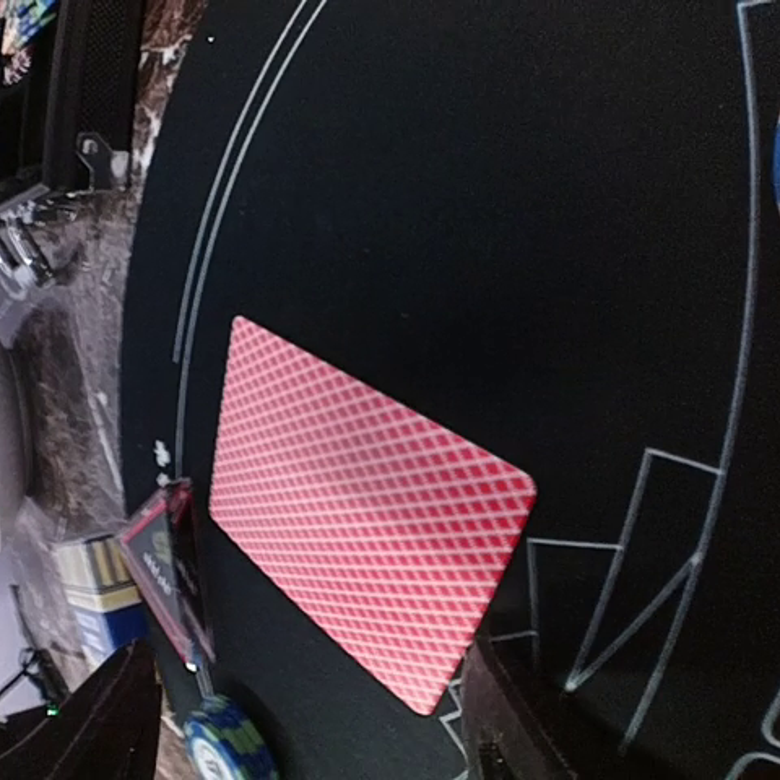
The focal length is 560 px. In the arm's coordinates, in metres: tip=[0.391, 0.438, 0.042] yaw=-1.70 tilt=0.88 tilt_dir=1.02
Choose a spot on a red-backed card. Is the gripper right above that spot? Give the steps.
Red-backed card: at (381, 519)
Where the gripper would land: (399, 626)
Offset right in the image ~ -0.006 m
Offset up in the image ~ 0.023 m
Image right, in the arm's axes = (cos(yaw), sin(yaw)) = (cos(-1.70), sin(-1.70)) = (-0.129, -0.992)
Image up, in the arm's axes = (-sin(yaw), cos(yaw)) = (0.992, -0.129)
Move = offset right * image right + offset up * image up = -0.006 * (-0.129, -0.992) + 0.023 * (0.992, -0.129) = (0.024, 0.003) m
Goal = tip + move = (0.391, 0.438) + (0.024, 0.003) = (0.415, 0.441) m
Length of the move = sqrt(0.024**2 + 0.003**2) = 0.024 m
Lined up (within 0.02 m)? 0.024 >= 0.02, so no
